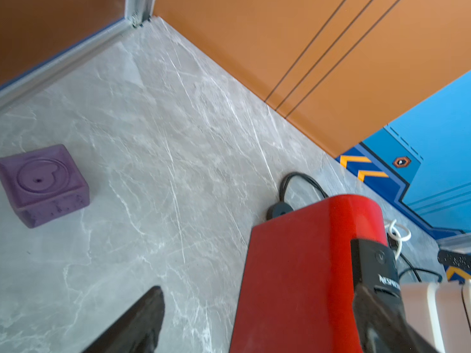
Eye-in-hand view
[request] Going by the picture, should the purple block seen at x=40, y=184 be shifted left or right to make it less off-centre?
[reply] Right.
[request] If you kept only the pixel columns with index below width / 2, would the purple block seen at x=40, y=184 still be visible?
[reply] Yes.
